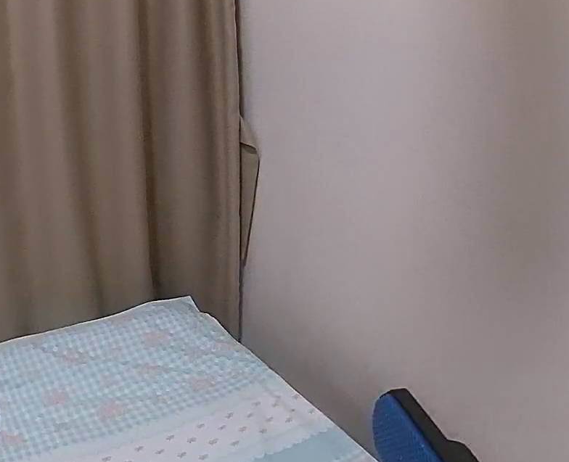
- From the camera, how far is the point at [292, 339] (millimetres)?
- 1116 millimetres
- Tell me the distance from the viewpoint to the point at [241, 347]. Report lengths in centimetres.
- 98.8 centimetres
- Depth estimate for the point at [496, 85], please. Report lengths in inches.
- 22.8 inches
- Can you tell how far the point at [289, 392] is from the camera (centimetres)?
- 86.3 centimetres
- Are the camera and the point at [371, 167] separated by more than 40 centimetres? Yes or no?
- yes
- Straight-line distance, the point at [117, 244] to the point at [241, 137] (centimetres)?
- 41.3 centimetres
